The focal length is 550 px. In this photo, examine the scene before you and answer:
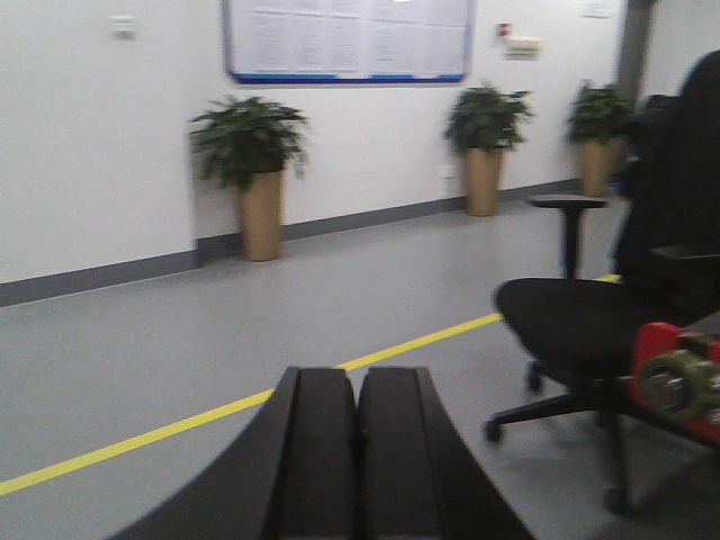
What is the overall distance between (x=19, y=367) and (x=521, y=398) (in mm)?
1767

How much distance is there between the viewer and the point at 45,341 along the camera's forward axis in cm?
222.4

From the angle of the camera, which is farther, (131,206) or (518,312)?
(131,206)

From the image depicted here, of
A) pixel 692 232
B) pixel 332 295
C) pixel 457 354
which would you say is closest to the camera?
pixel 692 232

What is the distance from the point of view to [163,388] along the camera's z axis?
1.900m

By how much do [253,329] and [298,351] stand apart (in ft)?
0.967

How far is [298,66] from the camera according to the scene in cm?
312.0

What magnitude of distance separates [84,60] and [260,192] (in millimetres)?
1000

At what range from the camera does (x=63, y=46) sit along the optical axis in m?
2.372

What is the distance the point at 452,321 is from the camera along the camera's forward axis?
7.873 feet

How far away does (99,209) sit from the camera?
262.6cm

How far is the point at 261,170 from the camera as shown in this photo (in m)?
2.855

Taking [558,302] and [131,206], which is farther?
[131,206]

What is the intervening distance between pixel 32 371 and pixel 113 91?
49.11 inches

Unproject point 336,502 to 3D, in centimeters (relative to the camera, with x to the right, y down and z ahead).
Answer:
(-0.1, 3.8, 8.1)

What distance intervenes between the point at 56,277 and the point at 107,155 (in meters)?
0.619

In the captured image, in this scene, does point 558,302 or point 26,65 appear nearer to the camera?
point 558,302

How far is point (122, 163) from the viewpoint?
8.588 feet

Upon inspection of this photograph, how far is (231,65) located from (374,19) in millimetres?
910

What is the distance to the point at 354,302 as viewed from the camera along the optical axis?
2546 millimetres

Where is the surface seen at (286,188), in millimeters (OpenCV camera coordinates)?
(-335, -316, 3270)

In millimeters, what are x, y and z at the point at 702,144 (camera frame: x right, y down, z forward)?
(907, -245, 1411)

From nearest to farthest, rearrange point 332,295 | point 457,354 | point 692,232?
point 692,232
point 457,354
point 332,295
